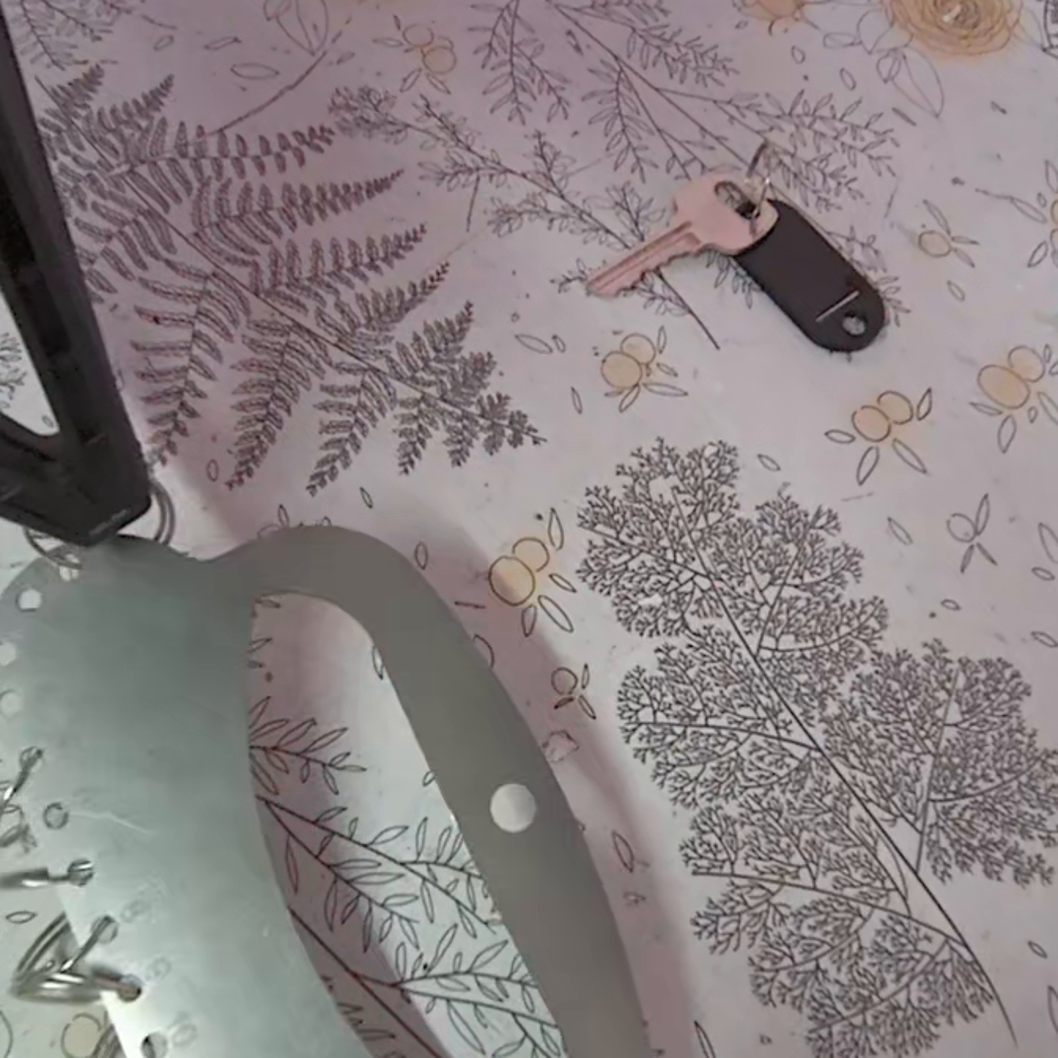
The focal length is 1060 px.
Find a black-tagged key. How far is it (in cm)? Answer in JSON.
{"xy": [795, 266], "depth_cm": 26.7}
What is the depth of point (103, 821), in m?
0.194
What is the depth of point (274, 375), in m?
0.247
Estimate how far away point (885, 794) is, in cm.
21.9
